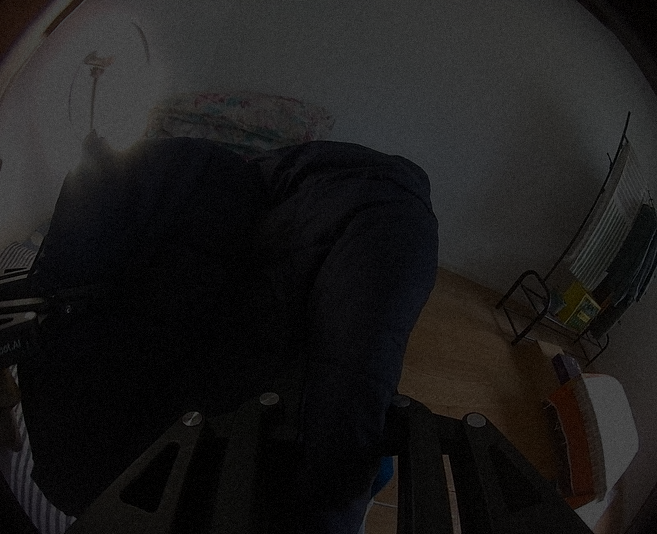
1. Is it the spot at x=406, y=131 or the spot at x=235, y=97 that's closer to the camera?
The spot at x=235, y=97.
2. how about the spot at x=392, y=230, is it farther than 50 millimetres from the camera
Yes.
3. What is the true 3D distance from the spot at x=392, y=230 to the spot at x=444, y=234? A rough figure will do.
1447 millimetres.
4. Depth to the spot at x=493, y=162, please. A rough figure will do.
1052 millimetres.
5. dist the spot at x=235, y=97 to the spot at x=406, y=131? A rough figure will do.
827 millimetres.
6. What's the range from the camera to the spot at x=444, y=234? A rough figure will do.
1374 millimetres.
